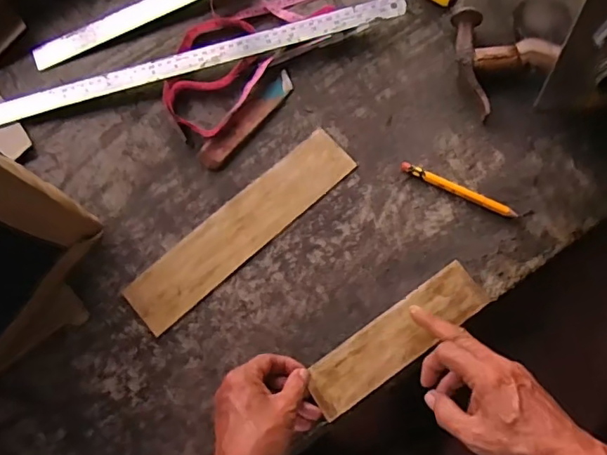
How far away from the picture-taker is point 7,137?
0.595 meters

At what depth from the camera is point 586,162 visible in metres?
0.544

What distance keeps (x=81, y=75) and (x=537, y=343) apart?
3.190 feet

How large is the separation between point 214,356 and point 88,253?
17.0cm

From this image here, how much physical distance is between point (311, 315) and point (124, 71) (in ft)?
1.125

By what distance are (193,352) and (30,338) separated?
0.540 feet

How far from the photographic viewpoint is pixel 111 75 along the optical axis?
0.598 metres

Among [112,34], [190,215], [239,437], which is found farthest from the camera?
[112,34]

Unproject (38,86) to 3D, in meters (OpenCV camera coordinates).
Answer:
(-0.309, -0.164, 0.618)

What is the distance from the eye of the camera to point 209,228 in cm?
55.1

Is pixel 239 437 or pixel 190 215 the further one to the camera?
pixel 190 215

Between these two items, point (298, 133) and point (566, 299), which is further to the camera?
point (566, 299)

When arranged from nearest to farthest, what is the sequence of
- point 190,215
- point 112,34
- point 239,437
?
point 239,437 → point 190,215 → point 112,34

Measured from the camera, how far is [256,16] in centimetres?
61.4

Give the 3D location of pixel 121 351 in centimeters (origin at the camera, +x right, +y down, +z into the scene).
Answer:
(-18.2, 12.4, 53.1)

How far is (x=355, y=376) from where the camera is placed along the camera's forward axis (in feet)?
1.653

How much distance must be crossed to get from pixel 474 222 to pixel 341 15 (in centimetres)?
26.7

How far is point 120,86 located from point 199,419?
37.1 cm

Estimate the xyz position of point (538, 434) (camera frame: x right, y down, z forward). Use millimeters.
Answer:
(174, 154, 393)

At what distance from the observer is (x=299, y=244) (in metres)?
0.544

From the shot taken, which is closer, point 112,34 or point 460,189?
point 460,189

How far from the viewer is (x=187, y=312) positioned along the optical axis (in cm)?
53.8

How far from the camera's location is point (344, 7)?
590mm
